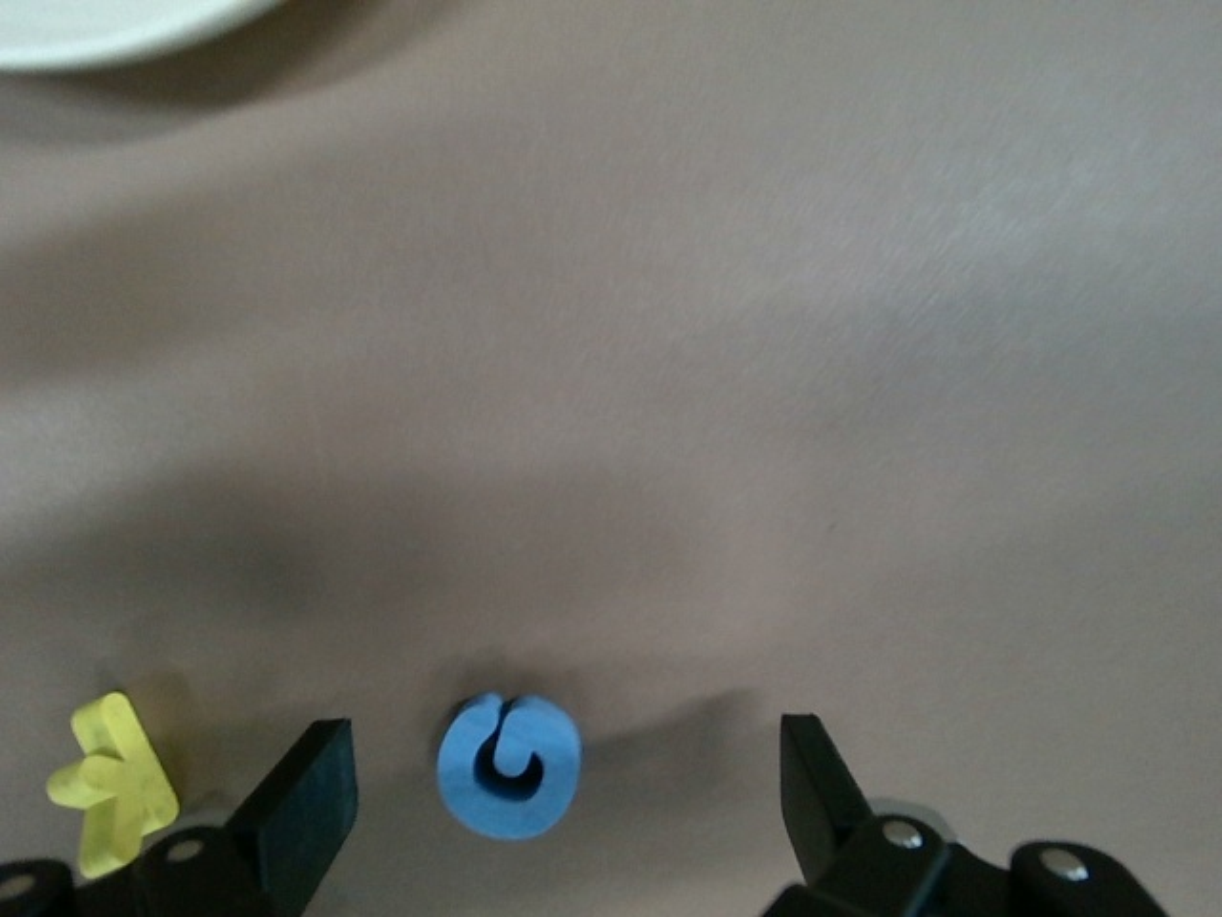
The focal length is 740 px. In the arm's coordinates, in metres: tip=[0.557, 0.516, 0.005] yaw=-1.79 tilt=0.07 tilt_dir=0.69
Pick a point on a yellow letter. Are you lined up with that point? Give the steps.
Yellow letter: pixel (119, 782)
Where the gripper would land: (566, 730)
Offset right in the image ≈ -0.098 m
Offset up in the image ≈ -0.009 m
Image right, in the arm's axes = (cos(yaw), sin(yaw)) = (cos(-1.79), sin(-1.79)) = (-0.217, -0.976)
Image up, in the arm's axes = (-sin(yaw), cos(yaw)) = (0.976, -0.217)
Move = offset right × image right + offset up × image up = -0.098 × (-0.217, -0.976) + (-0.009) × (0.976, -0.217) = (0.012, 0.098) m
New position = tip + move = (0.557, 0.516) + (0.012, 0.098) = (0.569, 0.614) m
Distance to move = √(0.012² + 0.098²) = 0.099 m
Lined up (within 0.02 m)? 0.099 ≥ 0.02, so no
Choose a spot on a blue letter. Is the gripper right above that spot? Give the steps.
Blue letter: pixel (508, 767)
Where the gripper would land: (566, 730)
Offset right in the image ≈ -0.013 m
Offset up in the image ≈ -0.007 m
Image right, in the arm's axes = (cos(yaw), sin(yaw)) = (cos(-1.79), sin(-1.79)) = (-0.217, -0.976)
Image up, in the arm's axes = (-sin(yaw), cos(yaw)) = (0.976, -0.217)
Move = offset right × image right + offset up × image up = -0.013 × (-0.217, -0.976) + (-0.007) × (0.976, -0.217) = (-0.004, 0.014) m
New position = tip + move = (0.557, 0.516) + (-0.004, 0.014) = (0.553, 0.530) m
Distance to move = √((-0.004)² + 0.014²) = 0.015 m
Lined up (within 0.02 m)? 0.015 < 0.02, so yes
